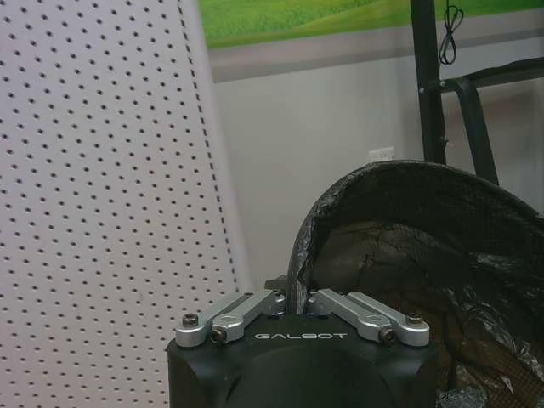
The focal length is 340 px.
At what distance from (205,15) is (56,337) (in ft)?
2.584

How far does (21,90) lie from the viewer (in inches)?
13.49

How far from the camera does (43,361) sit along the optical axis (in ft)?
1.264

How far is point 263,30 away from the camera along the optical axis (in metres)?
0.878

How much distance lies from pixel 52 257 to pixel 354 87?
0.860 meters

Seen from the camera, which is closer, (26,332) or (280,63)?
(26,332)

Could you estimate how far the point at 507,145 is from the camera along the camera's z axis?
109.9 centimetres

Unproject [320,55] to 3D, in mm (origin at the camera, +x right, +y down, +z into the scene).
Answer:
(130, -427, 921)

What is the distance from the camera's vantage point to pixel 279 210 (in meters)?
0.968

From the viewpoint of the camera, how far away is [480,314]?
10.37 inches

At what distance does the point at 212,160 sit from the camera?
0.409 meters

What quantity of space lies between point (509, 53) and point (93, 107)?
122.9cm

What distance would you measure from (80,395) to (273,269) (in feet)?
2.094

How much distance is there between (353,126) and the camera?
0.974 metres

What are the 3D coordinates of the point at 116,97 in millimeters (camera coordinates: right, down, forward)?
(-173, -124, 366)

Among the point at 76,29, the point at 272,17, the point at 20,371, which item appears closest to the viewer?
the point at 76,29

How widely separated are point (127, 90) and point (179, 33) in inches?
3.43

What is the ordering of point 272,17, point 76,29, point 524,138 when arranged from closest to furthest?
point 76,29
point 272,17
point 524,138

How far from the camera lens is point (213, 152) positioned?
41.1 centimetres

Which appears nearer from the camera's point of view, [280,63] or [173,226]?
[173,226]

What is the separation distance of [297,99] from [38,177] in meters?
0.709

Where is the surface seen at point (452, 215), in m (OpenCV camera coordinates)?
(0.145, 0.004, 0.268)

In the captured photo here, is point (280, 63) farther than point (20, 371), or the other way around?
point (280, 63)
